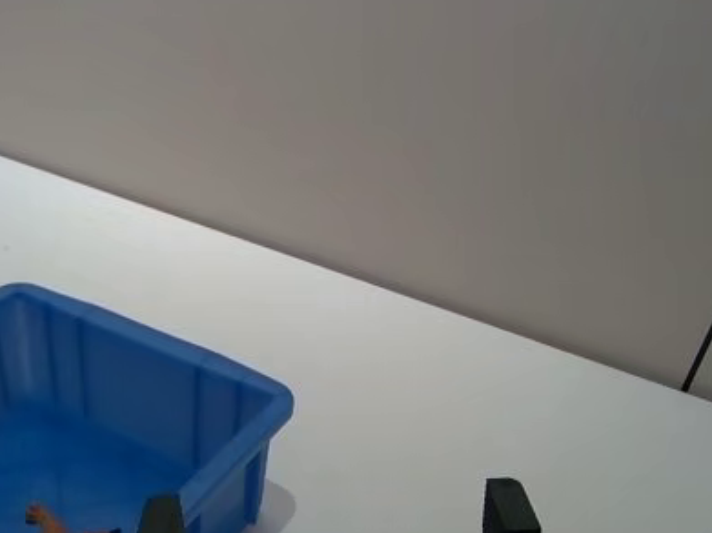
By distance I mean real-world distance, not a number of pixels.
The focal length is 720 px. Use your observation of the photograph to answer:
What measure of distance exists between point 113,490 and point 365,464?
136 millimetres

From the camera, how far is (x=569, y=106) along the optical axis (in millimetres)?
472

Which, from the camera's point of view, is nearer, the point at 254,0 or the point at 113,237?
the point at 254,0

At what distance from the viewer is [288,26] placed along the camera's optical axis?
0.534m

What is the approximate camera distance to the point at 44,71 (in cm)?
65.6

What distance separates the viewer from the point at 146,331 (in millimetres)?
359

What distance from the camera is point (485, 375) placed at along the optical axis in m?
0.481

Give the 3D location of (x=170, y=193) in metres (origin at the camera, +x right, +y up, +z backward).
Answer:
(-0.169, 0.066, -0.649)

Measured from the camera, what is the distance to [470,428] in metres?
0.433

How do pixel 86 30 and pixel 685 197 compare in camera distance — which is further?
pixel 86 30

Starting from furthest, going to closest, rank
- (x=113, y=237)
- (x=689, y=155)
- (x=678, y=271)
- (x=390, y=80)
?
(x=113, y=237) > (x=390, y=80) > (x=678, y=271) > (x=689, y=155)

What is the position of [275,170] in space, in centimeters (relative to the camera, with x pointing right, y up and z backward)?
(-6.6, 7.8, -59.0)

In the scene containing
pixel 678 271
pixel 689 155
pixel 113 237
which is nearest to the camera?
pixel 689 155

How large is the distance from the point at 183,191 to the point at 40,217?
0.124 meters

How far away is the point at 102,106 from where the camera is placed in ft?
2.104

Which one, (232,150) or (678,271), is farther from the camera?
(232,150)

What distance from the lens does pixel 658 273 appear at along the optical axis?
1.604 feet

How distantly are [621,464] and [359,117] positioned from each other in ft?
0.975

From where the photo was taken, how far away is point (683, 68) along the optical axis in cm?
43.6

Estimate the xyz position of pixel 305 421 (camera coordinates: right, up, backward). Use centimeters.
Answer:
(-3.1, -9.3, -42.2)

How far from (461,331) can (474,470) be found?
0.139 metres

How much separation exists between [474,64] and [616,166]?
11.3 centimetres

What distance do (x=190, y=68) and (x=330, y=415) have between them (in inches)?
12.50
